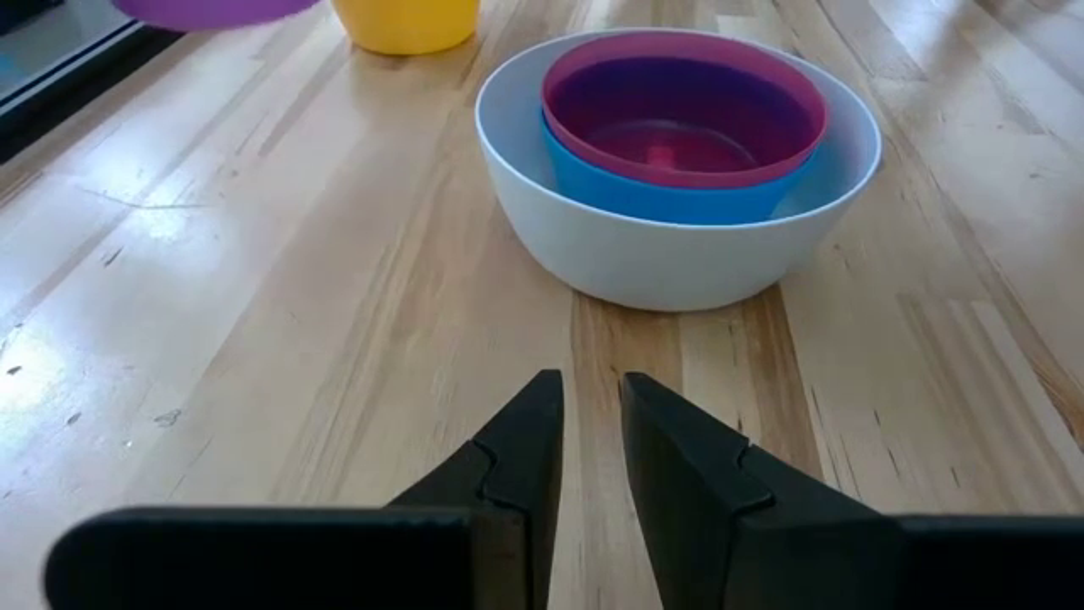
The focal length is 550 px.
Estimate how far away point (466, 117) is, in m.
0.336
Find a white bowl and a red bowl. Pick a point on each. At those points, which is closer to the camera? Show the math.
White bowl: at (641, 263), depth ≈ 19.0 cm
Red bowl: at (674, 107), depth ≈ 28.3 cm
Comparison: 19.0 < 28.3
Closer: white bowl
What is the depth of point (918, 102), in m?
0.345
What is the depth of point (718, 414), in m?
0.193
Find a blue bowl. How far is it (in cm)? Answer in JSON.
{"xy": [630, 197], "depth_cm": 19.8}
